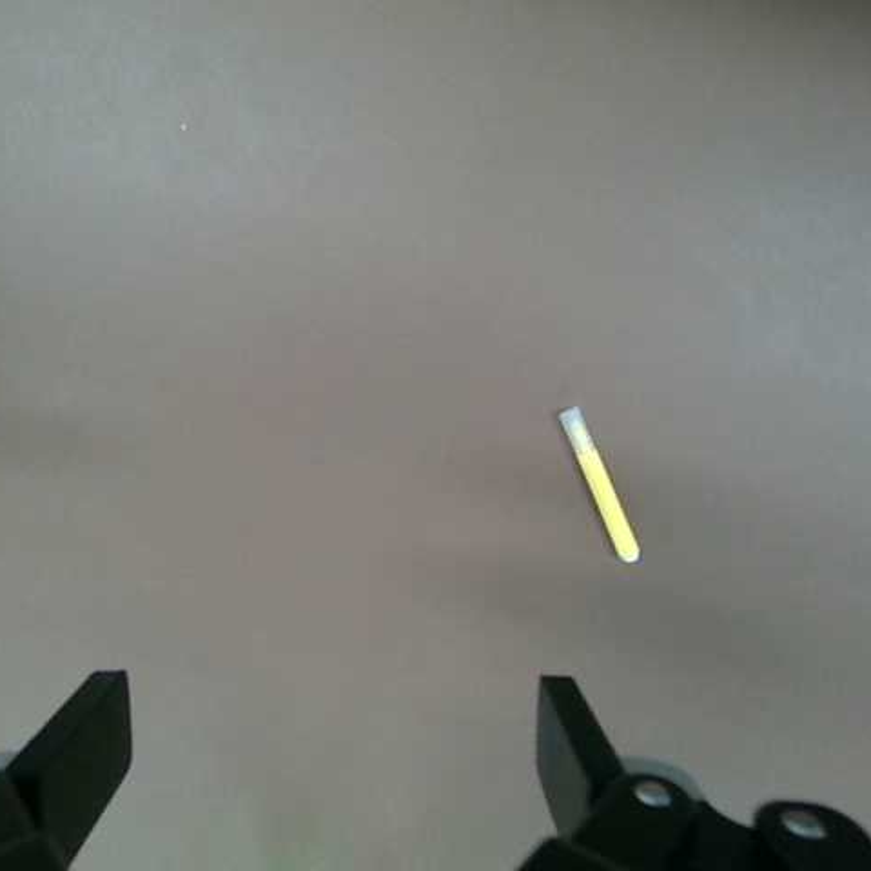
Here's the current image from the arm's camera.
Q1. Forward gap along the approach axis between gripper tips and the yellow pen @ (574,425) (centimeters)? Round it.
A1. Looks like 36 centimeters.

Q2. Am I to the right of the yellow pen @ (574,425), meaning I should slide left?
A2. nope

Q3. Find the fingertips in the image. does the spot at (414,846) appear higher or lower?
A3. The spot at (414,846) is lower in the image.

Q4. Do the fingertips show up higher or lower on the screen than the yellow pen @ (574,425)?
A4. In the photo, the fingertips appear lower than the yellow pen @ (574,425).

